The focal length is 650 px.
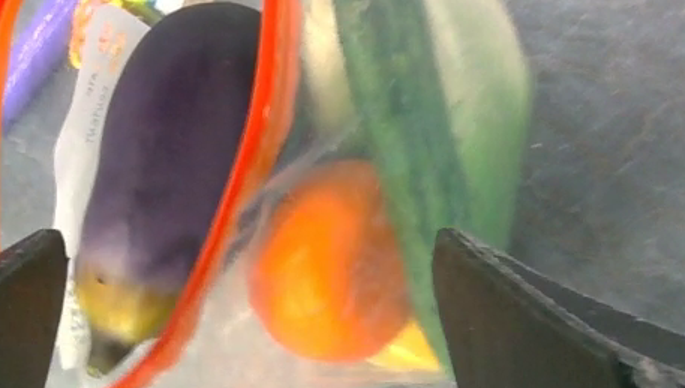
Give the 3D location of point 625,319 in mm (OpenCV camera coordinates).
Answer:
(40, 18, 99)

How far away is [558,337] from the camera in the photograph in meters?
0.09

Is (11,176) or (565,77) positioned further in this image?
(11,176)

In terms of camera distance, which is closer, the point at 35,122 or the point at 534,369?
the point at 534,369

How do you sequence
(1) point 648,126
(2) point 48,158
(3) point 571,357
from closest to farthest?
(3) point 571,357, (1) point 648,126, (2) point 48,158

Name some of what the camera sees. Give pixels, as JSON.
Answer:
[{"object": "long green cucumber", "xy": [388, 60]}]

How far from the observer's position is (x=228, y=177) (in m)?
0.22

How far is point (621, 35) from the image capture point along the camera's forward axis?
36.5 cm

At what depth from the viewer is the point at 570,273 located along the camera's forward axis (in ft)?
1.14

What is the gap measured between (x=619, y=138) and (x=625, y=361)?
0.982 ft

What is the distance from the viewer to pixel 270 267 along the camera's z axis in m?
0.24

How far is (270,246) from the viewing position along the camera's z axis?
241 mm

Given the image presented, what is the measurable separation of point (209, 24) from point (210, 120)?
43 millimetres

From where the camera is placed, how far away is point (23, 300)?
114mm

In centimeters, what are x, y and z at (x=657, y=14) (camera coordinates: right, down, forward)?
(16.4, -9.6, 36.2)

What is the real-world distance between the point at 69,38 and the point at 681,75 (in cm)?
38.6

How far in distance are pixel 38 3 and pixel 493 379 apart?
0.49 meters

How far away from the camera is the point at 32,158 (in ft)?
1.50
